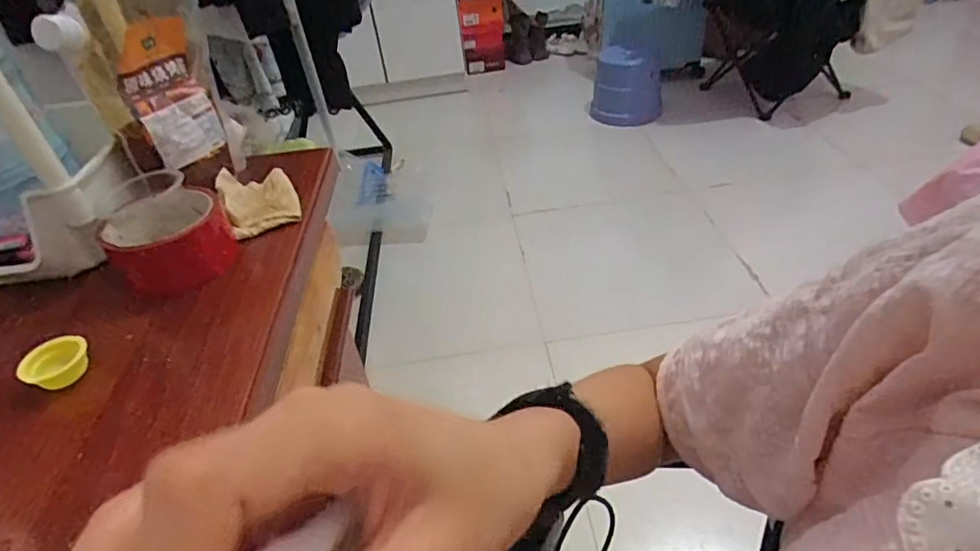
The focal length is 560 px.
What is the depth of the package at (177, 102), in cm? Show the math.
Edges: (138, 20), (192, 163)
Physical size ≈ 13.2 cm
Size in pixels = √((192 − 138)² + (163 − 20)²) = 153 px
Distance = focal length × physical size ÷ size in pixels = 560 × 13.2 ÷ 153 = 48.3 cm
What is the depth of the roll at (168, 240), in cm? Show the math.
Edges: (109, 261), (226, 213)
Physical size ≈ 9.8 cm
Size in pixels = √((226 − 109)² + (261 − 213)²) = 126 px
Distance = focal length × physical size ÷ size in pixels = 560 × 9.8 ÷ 126 = 43.6 cm
